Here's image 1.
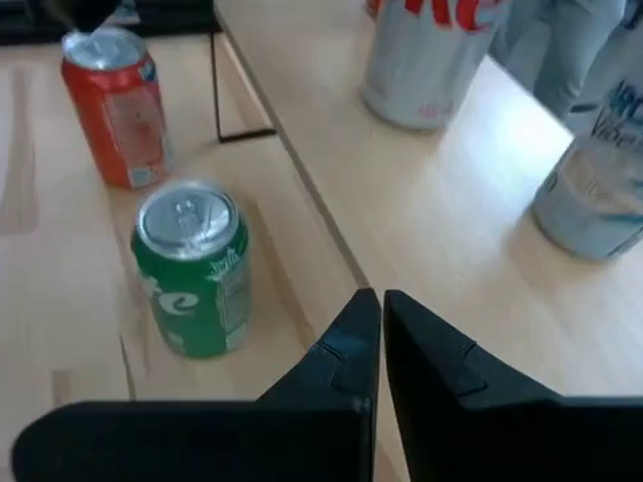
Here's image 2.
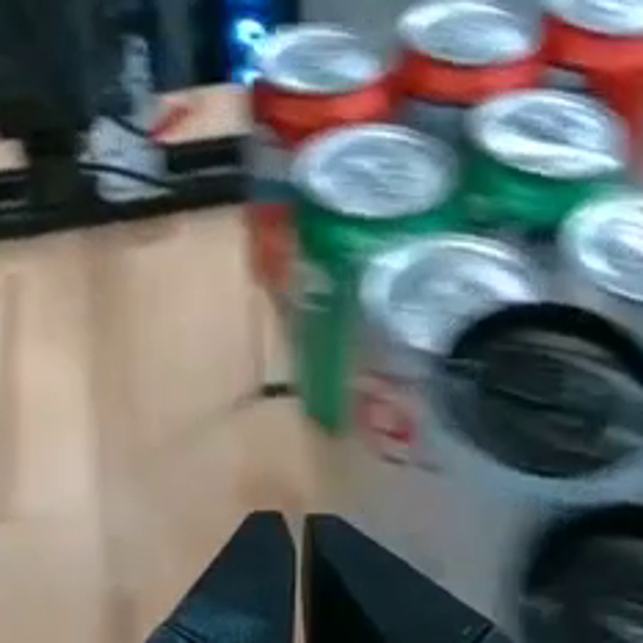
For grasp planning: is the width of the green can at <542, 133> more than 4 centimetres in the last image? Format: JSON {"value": true}
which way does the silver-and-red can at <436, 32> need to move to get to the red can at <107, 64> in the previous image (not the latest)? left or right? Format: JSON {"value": "left"}
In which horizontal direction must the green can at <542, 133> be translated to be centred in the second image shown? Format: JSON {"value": "left"}
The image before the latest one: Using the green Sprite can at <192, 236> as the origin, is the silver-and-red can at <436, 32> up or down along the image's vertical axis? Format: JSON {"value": "up"}
